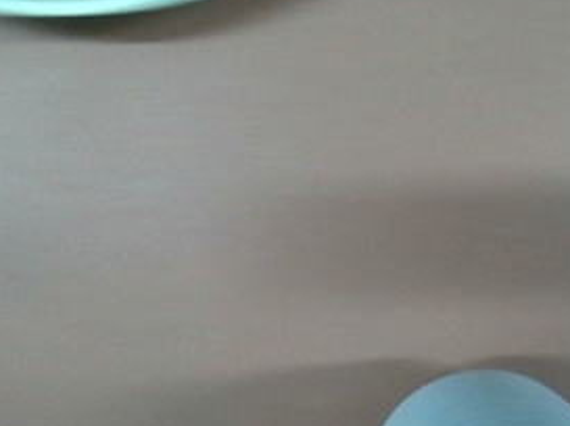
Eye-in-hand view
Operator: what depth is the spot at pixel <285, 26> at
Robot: 22.3 centimeters
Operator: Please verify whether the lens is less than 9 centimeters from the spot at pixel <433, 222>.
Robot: no
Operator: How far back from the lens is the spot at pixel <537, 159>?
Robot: 21.9 centimeters
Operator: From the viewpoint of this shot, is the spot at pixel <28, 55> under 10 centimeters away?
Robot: no
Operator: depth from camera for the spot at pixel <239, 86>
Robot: 22.4 centimeters
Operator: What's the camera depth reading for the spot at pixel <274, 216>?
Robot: 22.4 centimeters
